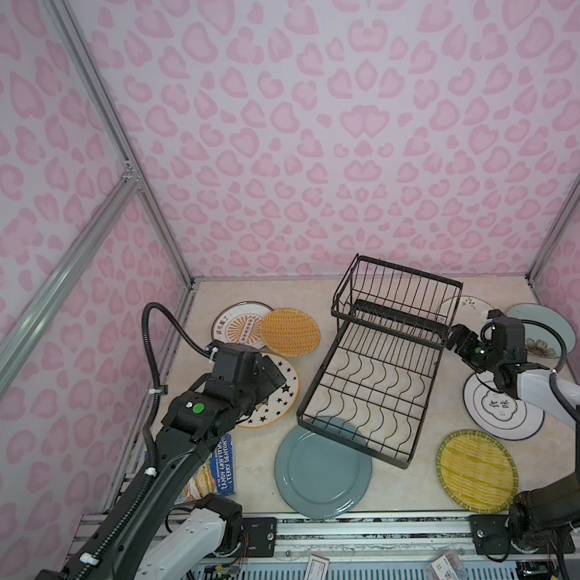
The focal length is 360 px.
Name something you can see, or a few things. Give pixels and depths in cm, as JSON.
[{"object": "white plate floral sprigs", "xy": [470, 311], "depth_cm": 88.9}, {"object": "white plate dark rings", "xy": [503, 415], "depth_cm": 91.4}, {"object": "orange woven round plate", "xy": [288, 332], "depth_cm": 106.5}, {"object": "black wire dish rack", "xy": [371, 394], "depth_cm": 93.3}, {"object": "white plate black stars", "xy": [283, 401], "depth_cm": 93.5}, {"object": "blue illustrated children's book", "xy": [214, 474], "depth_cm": 80.7}]
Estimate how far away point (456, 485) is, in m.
0.806
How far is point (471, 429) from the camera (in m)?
0.893
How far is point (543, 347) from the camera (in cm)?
104.1
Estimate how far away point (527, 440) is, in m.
0.854
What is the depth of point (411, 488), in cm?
81.0
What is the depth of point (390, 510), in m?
0.786
